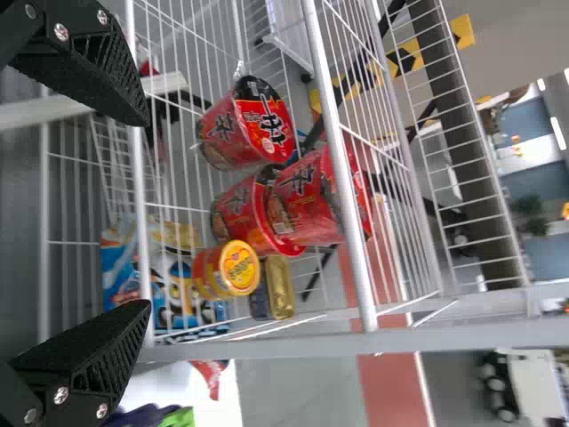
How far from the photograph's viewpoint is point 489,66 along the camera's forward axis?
1.692 meters

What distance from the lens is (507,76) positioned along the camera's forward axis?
1798 millimetres

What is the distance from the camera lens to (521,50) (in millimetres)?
1604

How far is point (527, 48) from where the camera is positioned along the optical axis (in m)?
1.603

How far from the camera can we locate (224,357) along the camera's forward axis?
332 mm

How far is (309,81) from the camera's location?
193.0 centimetres

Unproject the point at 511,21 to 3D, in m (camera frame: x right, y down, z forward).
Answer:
(0.914, -0.779, 1.421)

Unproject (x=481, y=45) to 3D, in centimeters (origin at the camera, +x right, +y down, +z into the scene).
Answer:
(85.5, -73.6, 153.7)

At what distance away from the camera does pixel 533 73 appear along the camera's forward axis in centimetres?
180.5

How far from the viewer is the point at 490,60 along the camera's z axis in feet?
5.399

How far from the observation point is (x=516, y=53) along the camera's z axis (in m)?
1.629
